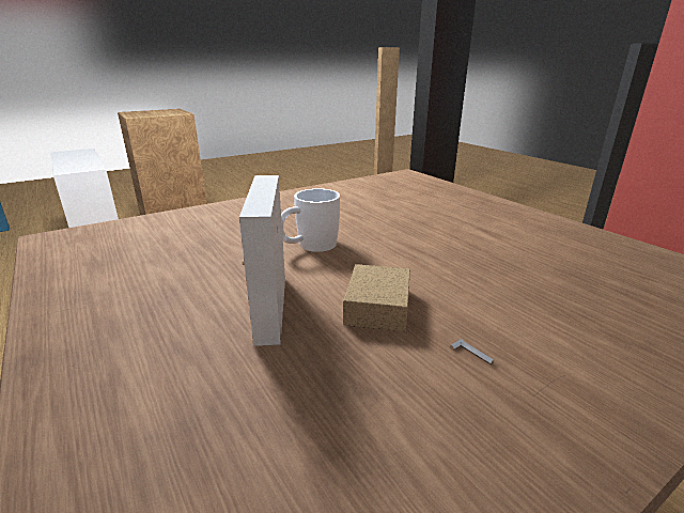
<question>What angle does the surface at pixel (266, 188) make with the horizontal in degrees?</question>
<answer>0</answer>
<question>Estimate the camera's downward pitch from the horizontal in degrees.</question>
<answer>26</answer>
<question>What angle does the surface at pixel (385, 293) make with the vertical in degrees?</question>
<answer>90</answer>
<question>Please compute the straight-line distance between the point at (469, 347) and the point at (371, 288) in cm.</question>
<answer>13</answer>
